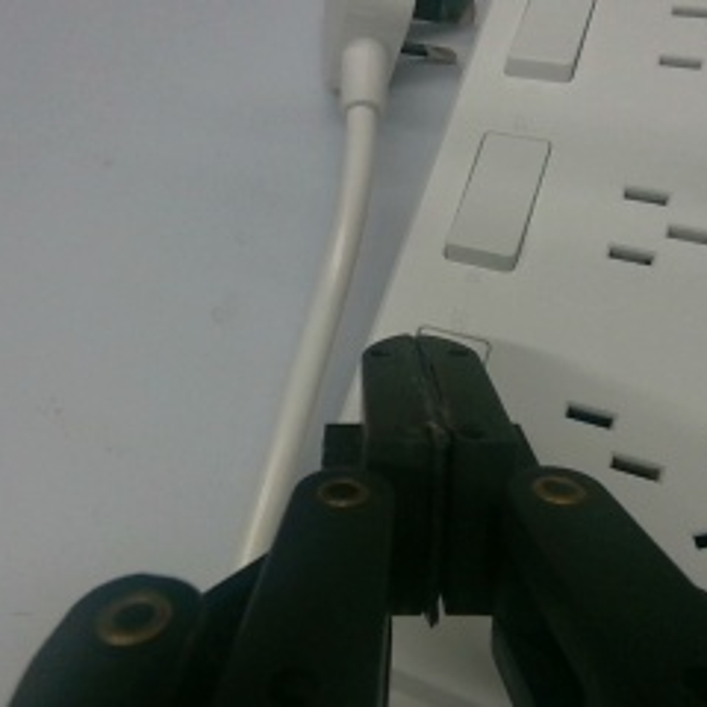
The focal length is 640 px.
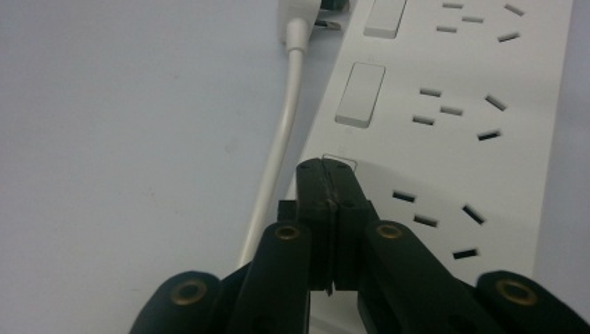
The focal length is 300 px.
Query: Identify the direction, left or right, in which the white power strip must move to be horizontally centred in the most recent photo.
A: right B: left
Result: B: left
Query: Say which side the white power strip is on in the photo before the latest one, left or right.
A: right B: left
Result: A: right
